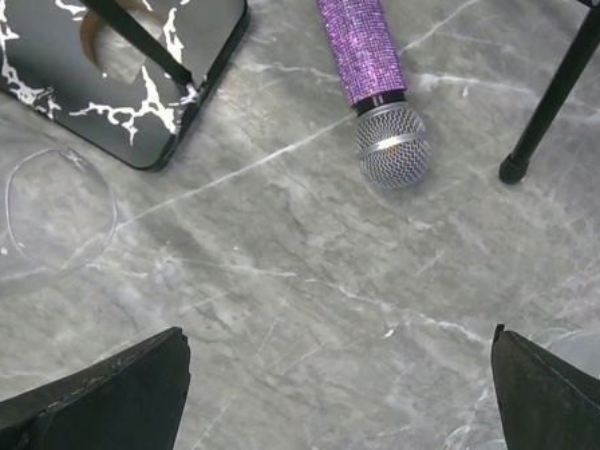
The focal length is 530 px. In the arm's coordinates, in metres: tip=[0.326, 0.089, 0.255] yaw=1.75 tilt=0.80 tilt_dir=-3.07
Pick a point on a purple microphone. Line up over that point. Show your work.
Purple microphone: at (356, 31)
Spot straight below the gripper: (320, 273)
Offset right in the picture ≈ 0.024 m
Offset up in the picture ≈ 0.160 m
Picture right, in the arm's axes = (cos(yaw), sin(yaw)) = (cos(1.75), sin(1.75)) = (-0.178, 0.984)
Picture up, in the arm's axes = (-sin(yaw), cos(yaw)) = (-0.984, -0.178)
Move = offset right * picture right + offset up * picture up = 0.024 * (-0.178, 0.984) + 0.160 * (-0.984, -0.178) = (-0.162, -0.005) m
New position = tip + move = (0.326, 0.089) + (-0.162, -0.005) = (0.164, 0.084) m
Distance to move = sqrt((-0.162)^2 + (-0.005)^2) = 0.162 m
Already lined up (within 0.02 m)? 0.162 >= 0.02, so no
